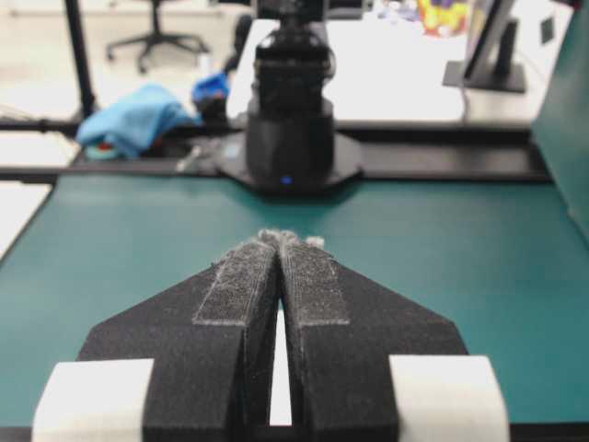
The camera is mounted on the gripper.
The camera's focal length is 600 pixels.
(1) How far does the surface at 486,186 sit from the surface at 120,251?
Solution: 488 mm.
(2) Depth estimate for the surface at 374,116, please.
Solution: 1027 mm.
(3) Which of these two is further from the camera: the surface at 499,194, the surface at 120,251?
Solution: The surface at 499,194.
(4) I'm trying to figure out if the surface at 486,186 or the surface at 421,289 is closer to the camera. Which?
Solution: The surface at 421,289.
